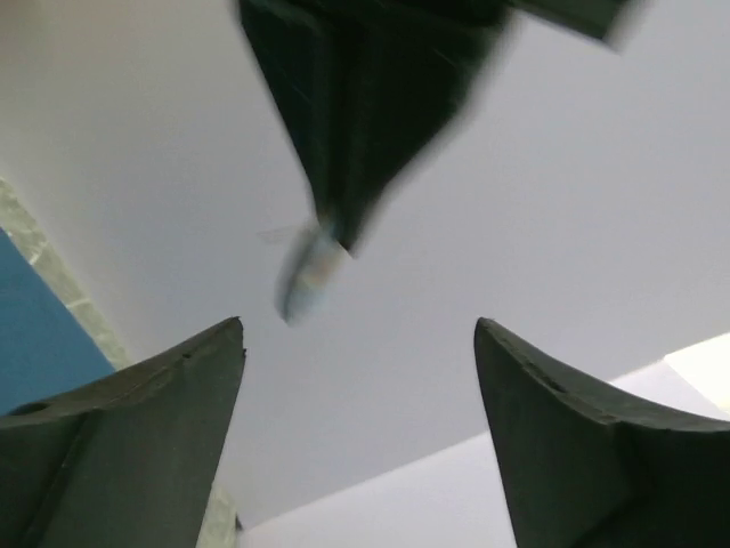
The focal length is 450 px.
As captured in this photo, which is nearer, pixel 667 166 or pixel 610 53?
pixel 610 53

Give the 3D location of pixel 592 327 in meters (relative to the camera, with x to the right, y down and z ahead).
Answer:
(0.384, 0.097, 0.783)

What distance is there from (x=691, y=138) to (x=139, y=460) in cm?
81.1

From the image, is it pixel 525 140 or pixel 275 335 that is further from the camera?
pixel 275 335

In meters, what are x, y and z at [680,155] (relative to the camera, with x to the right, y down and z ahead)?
(0.463, -0.175, 0.670)

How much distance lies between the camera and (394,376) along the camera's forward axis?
77.5cm

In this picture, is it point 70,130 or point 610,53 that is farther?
point 610,53

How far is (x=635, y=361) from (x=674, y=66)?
1.668ft

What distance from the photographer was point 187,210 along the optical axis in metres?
0.609

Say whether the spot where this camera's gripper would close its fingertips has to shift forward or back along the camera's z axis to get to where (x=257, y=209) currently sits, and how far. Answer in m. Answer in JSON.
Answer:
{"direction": "forward", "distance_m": 0.476}

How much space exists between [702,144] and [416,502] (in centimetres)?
73.7

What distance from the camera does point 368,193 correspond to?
0.120 m

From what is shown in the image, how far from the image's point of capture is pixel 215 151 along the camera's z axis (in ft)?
1.923

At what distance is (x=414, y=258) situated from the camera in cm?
68.2

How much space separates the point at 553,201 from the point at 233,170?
46.6cm

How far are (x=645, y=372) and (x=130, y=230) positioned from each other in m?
0.894

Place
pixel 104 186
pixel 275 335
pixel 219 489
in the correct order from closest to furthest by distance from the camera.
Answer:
pixel 104 186 < pixel 275 335 < pixel 219 489

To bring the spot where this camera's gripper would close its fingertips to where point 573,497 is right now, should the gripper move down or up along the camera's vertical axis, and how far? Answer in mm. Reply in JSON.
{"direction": "down", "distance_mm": 18}

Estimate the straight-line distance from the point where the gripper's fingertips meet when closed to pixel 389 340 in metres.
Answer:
0.604

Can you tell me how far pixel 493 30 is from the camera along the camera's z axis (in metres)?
0.079

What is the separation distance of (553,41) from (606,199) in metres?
0.248

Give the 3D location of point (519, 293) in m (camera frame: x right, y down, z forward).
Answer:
(0.237, 0.036, 0.729)

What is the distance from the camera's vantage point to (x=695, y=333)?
83.4 centimetres

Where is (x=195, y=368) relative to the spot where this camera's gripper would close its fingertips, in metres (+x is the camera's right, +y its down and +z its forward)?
(-0.037, 0.004, -0.043)

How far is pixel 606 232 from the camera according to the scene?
708mm

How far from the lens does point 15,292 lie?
477mm

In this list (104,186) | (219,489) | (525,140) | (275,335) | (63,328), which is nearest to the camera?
(63,328)
